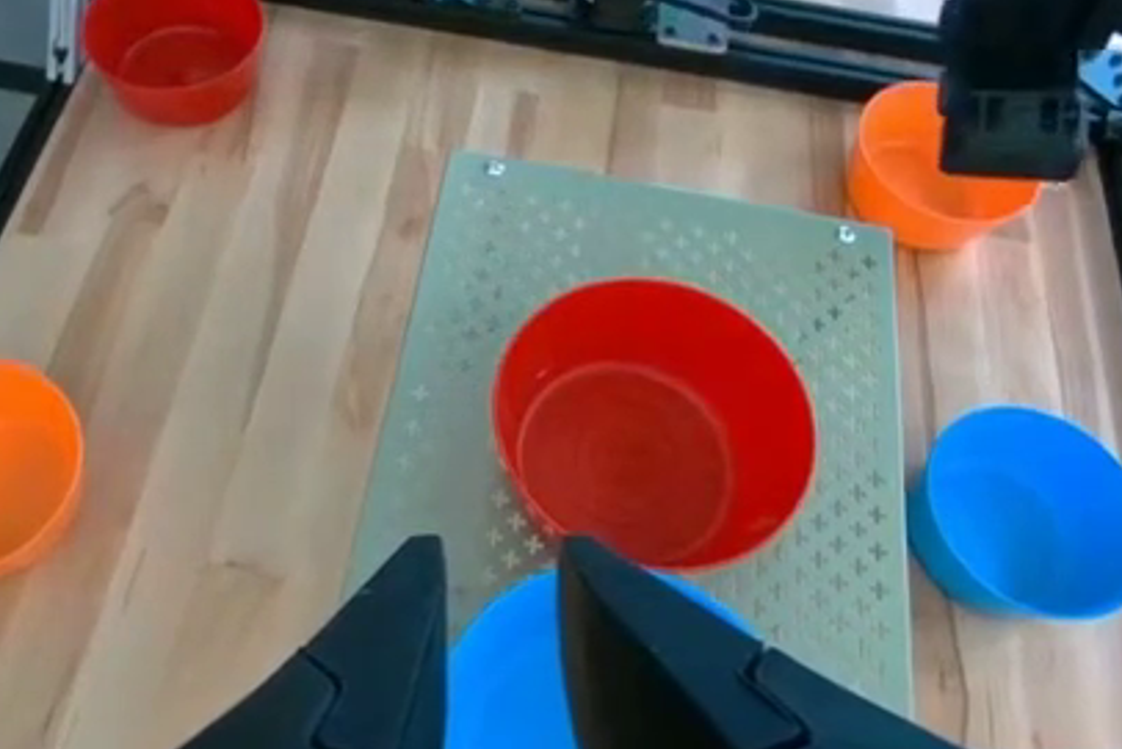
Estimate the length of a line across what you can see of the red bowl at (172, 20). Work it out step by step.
Physical size ~ 11.6 cm
Edge pixels: (84, 42), (261, 42)
Size in pixels = 261 - 84 = 177 px
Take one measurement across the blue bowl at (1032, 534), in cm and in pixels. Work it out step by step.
Physical size ~ 11.3 cm
Edge pixels: (1030, 410), (1030, 614)
Size in pixels = 614 - 410 = 204 px
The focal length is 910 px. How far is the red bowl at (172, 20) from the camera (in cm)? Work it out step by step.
Depth = focal length * physical size / size in pixels = 910 * 11.6 / 177 = 59.6 cm
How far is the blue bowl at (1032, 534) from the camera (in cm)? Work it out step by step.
Depth = focal length * physical size / size in pixels = 910 * 11.3 / 204 = 50.4 cm
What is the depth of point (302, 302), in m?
0.553
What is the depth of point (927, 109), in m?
0.613
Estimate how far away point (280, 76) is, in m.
0.634
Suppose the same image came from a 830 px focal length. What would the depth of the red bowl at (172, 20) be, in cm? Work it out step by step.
Depth = focal length * physical size / size in pixels = 830 * 11.6 / 177 = 54.4 cm
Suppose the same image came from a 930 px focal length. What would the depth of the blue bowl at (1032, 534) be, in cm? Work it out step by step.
Depth = focal length * physical size / size in pixels = 930 * 11.3 / 204 = 51.5 cm
